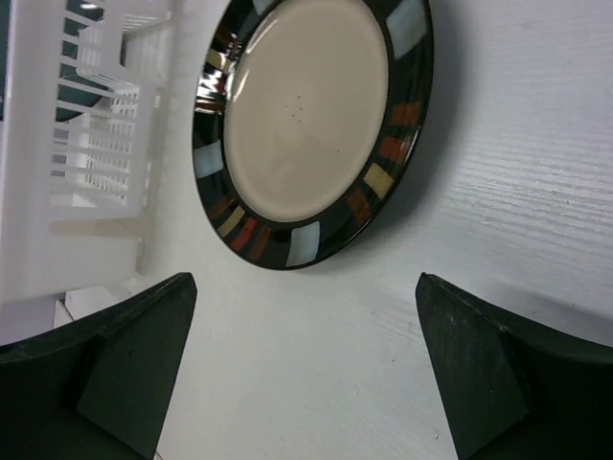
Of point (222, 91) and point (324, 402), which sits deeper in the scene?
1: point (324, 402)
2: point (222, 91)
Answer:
2
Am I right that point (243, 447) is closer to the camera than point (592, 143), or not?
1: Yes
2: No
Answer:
2
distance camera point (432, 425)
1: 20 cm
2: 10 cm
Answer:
1
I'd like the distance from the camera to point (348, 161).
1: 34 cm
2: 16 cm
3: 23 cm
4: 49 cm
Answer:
3
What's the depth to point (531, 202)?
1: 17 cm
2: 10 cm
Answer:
1
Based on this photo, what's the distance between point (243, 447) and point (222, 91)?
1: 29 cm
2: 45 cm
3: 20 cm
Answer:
1
